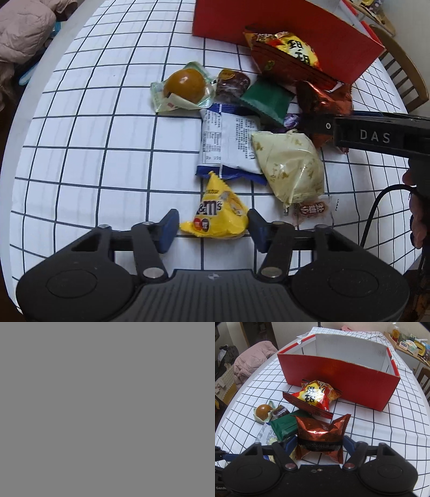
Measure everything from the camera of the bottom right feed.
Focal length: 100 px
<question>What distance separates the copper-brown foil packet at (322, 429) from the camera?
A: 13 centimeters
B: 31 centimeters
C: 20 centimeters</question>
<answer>A: 13 centimeters</answer>
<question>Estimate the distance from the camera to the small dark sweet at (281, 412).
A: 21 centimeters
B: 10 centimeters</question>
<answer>A: 21 centimeters</answer>
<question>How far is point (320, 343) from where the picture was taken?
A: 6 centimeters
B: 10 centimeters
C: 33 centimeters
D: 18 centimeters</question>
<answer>C: 33 centimeters</answer>
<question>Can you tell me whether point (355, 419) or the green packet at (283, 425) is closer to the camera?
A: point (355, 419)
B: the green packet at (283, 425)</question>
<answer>B: the green packet at (283, 425)</answer>
